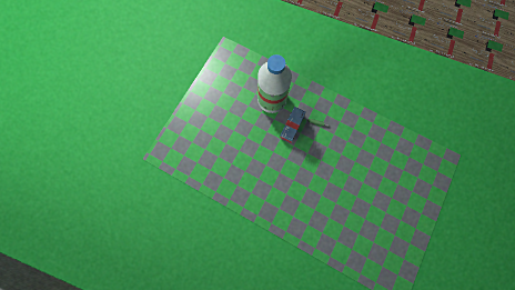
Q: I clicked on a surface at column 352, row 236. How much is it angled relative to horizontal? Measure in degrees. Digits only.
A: 0
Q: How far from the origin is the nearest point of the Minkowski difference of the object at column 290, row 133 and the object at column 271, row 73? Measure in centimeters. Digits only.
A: 2
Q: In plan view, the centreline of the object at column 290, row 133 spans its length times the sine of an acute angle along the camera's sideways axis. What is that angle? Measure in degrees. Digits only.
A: 26
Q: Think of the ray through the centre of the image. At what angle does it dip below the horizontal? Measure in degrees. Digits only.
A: 77
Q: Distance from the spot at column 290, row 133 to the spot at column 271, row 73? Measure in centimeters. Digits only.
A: 15
